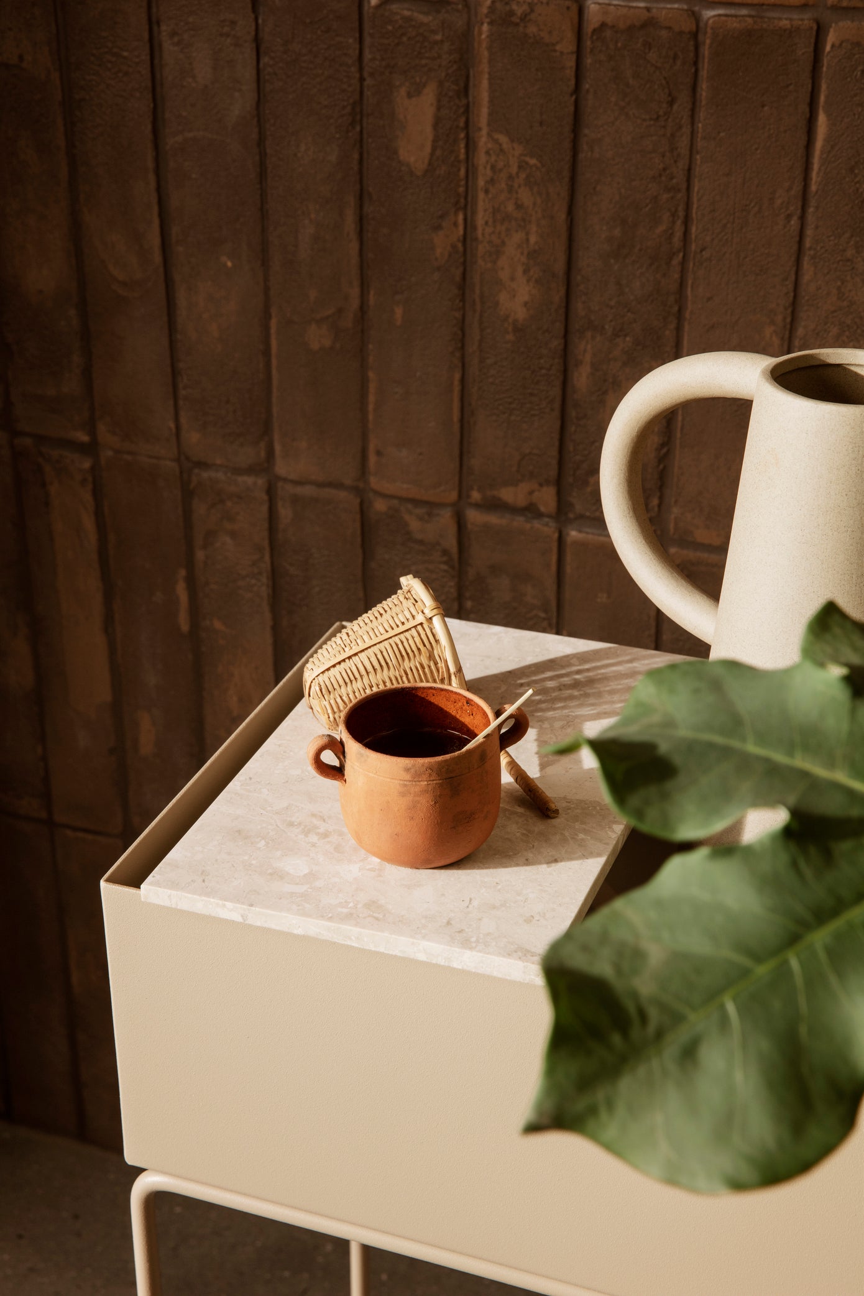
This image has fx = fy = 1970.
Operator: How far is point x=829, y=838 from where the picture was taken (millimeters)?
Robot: Approx. 843 mm
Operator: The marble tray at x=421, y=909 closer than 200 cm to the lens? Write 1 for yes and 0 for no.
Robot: 1
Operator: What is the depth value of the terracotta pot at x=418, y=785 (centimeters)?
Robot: Approx. 116.1 cm
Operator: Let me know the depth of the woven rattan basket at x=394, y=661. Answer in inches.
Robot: Approx. 50.7 in
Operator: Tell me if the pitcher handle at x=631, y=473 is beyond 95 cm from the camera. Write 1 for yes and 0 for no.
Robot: 1
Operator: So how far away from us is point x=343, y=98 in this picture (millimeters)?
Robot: Approx. 1607 mm
